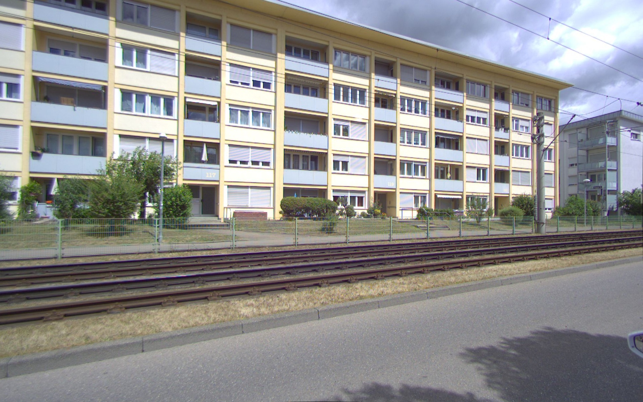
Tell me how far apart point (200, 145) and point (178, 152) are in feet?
6.85

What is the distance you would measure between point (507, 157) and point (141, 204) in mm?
32494

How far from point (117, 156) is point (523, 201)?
29064mm

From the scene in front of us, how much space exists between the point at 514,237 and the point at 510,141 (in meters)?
19.7

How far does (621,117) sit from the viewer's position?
43.9m

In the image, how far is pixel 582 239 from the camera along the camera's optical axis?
1622 cm

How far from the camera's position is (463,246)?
544 inches

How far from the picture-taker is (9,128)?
17479 mm

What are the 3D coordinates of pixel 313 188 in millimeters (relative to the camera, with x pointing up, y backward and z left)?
(1121, -25499, 793)

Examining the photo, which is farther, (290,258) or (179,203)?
(179,203)

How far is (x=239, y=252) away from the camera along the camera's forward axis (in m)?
10.8

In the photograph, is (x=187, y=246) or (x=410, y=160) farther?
(x=410, y=160)

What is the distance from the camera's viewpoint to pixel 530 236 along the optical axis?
747 inches

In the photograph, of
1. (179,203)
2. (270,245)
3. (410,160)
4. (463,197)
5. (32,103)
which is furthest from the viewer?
(463,197)

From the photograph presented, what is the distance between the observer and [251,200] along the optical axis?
74.4 feet

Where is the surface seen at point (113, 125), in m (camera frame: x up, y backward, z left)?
(4.36, -19.28, 12.30)

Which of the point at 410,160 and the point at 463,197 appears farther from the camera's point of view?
the point at 463,197

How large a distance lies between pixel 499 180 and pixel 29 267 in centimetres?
3489

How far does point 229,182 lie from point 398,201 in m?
13.9

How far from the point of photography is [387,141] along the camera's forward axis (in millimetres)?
27101

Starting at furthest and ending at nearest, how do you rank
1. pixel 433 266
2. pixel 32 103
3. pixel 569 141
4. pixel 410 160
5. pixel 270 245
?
pixel 569 141 > pixel 410 160 > pixel 32 103 > pixel 270 245 > pixel 433 266

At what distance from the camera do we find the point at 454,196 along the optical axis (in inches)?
1233

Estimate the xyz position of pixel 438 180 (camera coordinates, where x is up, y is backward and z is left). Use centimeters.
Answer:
(198, -2933, -1023)
